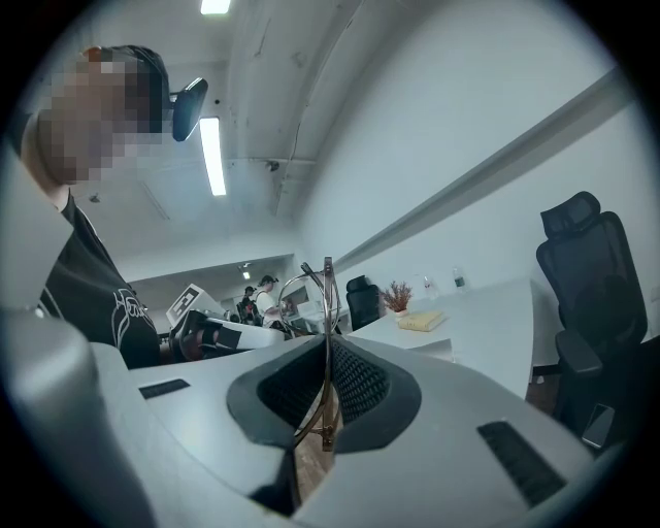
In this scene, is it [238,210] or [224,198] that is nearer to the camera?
[224,198]

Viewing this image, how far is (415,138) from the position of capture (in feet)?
2.963

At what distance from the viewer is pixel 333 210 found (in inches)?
79.57

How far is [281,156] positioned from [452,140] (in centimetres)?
220.4

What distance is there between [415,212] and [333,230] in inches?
45.09

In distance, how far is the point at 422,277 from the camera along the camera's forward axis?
1234mm

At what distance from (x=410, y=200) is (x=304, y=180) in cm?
204.5

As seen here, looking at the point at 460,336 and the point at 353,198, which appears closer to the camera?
the point at 460,336

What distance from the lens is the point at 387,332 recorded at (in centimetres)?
81.9

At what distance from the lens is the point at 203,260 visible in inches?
97.58

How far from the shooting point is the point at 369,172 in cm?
137.3

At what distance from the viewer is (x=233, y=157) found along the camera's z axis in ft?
5.782

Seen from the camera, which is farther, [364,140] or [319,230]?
[319,230]

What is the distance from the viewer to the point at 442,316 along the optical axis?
0.660 meters

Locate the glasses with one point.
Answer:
[326, 300]

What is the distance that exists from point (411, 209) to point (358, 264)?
1.045 m

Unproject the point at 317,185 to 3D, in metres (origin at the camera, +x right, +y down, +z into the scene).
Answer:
(-0.193, -1.176, 2.273)

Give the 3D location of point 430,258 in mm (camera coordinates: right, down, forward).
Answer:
(825, -20, 1143)
